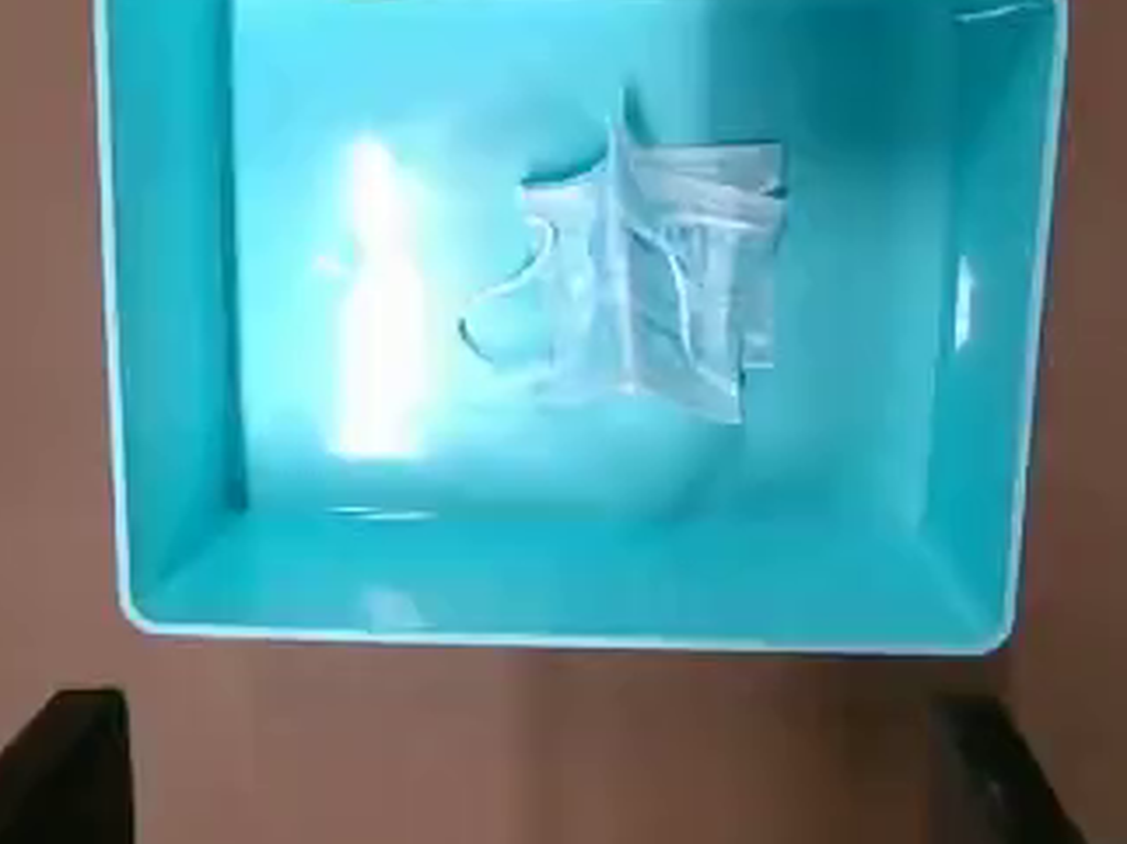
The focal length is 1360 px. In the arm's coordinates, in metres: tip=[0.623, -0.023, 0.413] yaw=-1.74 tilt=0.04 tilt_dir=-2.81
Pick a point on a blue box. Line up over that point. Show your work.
Blue box: pixel (330, 124)
Going straight down, the gripper lands at: (590, 248)
Offset right in the picture ≈ -0.106 m
Offset up in the picture ≈ 0.049 m
Picture right, in the arm's axes = (cos(yaw), sin(yaw)) = (cos(-1.74), sin(-1.74)) = (-0.168, -0.986)
Picture up, in the arm's axes = (-sin(yaw), cos(yaw)) = (0.986, -0.168)
Move = offset right × picture right + offset up × picture up = -0.106 × (-0.168, -0.986) + 0.049 × (0.986, -0.168) = (0.066, 0.096) m
Goal = tip + move = (0.623, -0.023) + (0.066, 0.096) = (0.689, 0.073) m
Distance to move = √(0.066² + 0.096²) = 0.116 m
Already lined up (within 0.02 m)? 0.116 ≥ 0.02, so no
